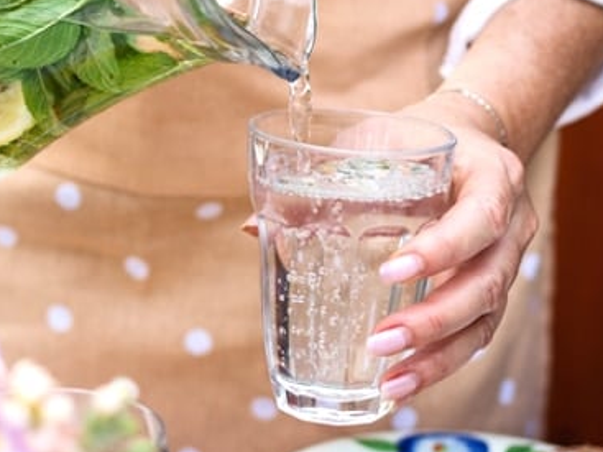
[INFO] the drinking glass at x=339, y=247 span across: 68mm.
[INFO] depth of the drinking glass at x=339, y=247: 961mm.
